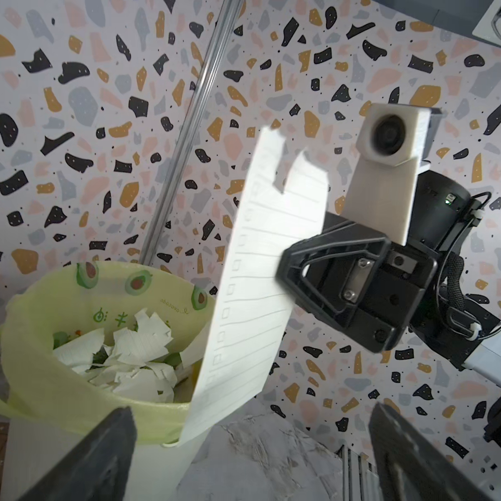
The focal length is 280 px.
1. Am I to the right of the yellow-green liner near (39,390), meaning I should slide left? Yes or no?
Yes.
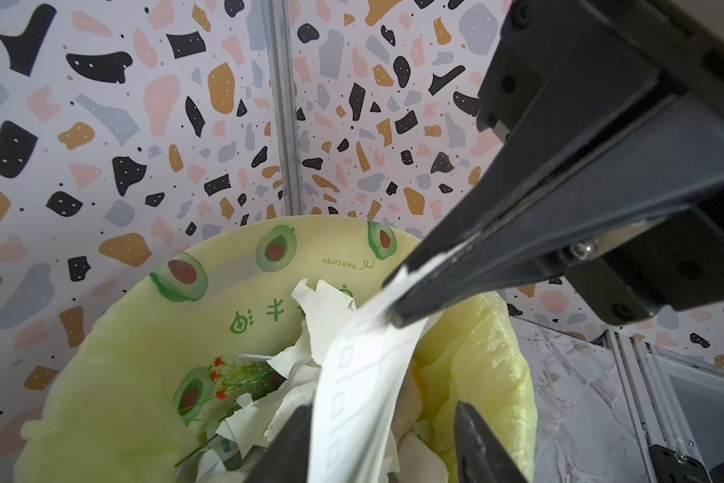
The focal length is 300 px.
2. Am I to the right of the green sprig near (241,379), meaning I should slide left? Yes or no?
Yes.
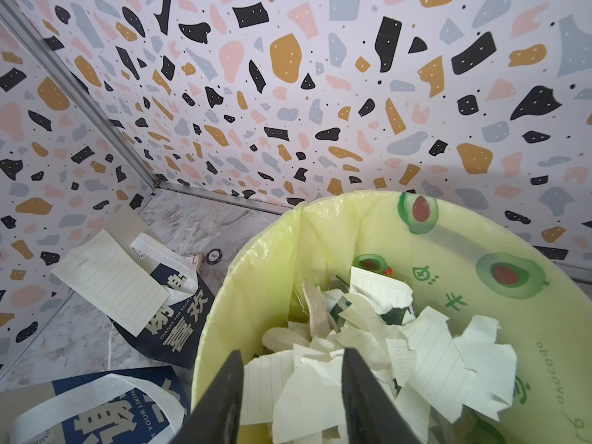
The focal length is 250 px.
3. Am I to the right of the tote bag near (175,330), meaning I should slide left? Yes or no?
Yes.
